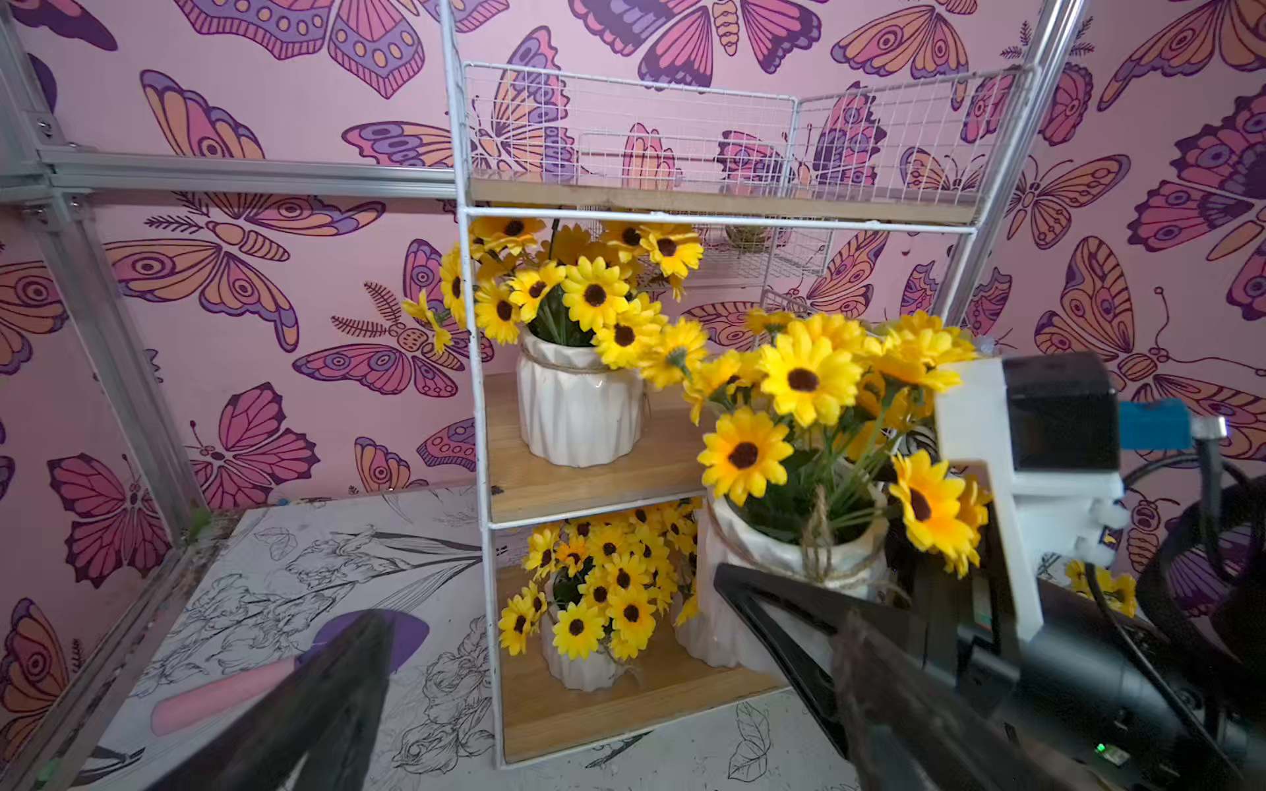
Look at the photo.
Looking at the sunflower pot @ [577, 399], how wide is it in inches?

3.3 inches

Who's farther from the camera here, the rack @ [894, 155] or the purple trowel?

The rack

